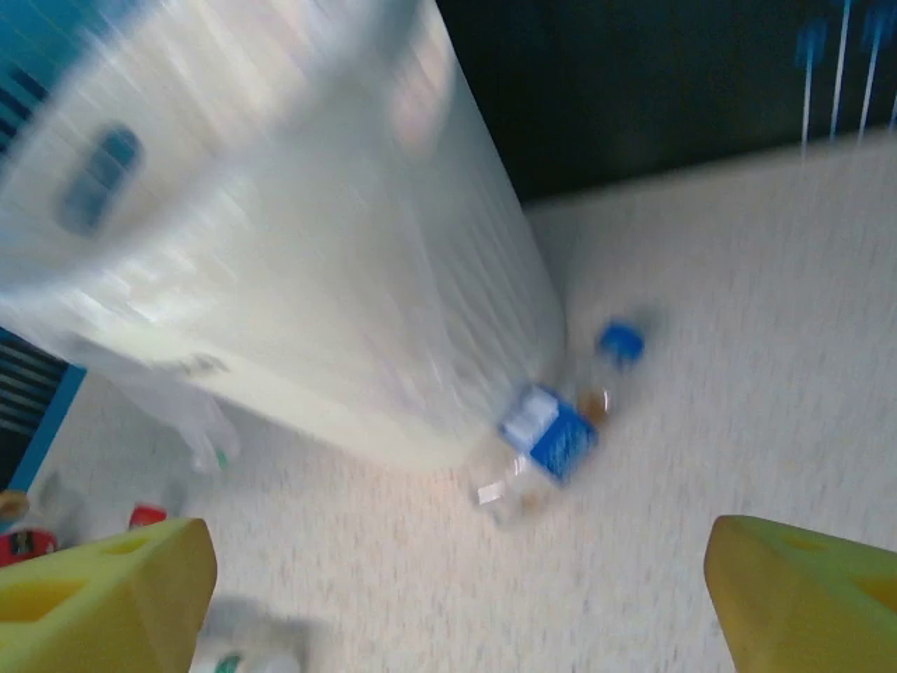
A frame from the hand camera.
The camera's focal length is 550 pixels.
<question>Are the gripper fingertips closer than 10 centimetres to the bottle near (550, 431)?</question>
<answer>Nope.</answer>
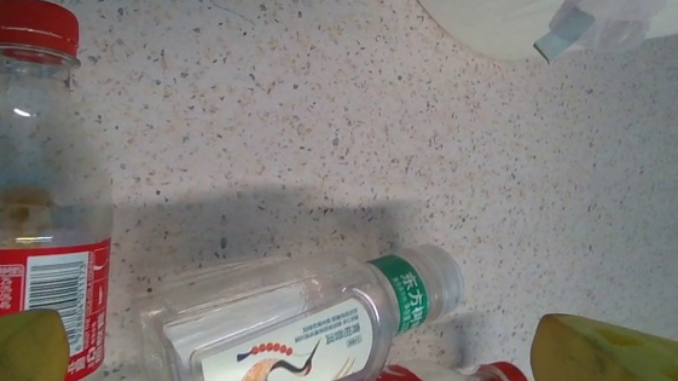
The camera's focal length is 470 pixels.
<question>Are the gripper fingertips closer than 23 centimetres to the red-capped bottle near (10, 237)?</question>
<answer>Yep.</answer>
